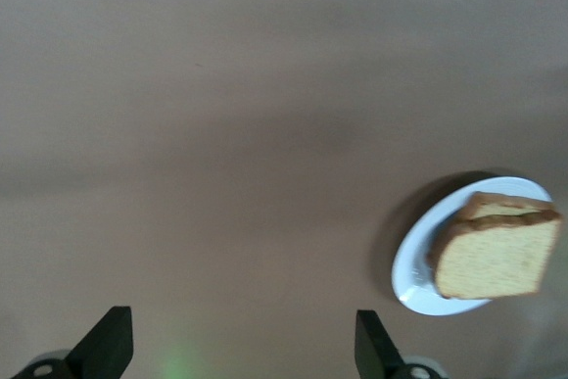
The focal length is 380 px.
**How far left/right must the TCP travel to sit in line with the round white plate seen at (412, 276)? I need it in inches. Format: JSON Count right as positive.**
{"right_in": 7.7}

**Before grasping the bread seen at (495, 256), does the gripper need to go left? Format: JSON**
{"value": false}

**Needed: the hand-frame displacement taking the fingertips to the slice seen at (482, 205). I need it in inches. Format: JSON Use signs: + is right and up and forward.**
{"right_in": 9.8, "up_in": 0.8, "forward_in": 10.3}

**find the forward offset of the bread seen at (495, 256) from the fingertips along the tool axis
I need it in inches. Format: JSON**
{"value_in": 10.9}

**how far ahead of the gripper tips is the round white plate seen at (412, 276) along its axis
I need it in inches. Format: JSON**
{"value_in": 12.6}

